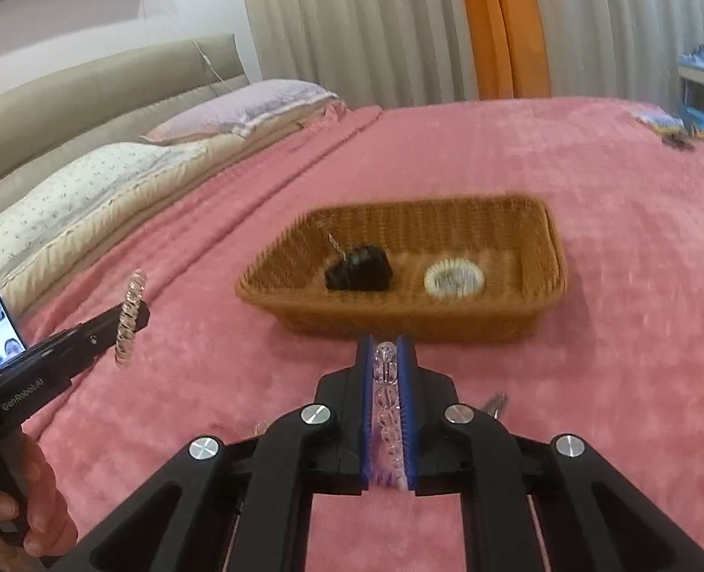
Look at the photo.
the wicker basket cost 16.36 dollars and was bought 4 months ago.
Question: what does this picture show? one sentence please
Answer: a black gripper holds a clear coiled band over a pink-covered bed, with a wicker basket in front of it and another hand-held gripper at the left.

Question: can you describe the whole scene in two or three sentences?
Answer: a bed with a pink blanket has a brown wicker basket on it, holding a black object and a pale ring-shaped one. two black grippers reach in, one at the front and one at the left held by a hand, each with a clear coiled band. pillows lie along the padded headboard, and there are grey and orange curtains at the back.

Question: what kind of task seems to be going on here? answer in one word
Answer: tidying

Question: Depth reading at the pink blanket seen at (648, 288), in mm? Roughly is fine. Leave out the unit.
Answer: 261

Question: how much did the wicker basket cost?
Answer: 16.36 dollars

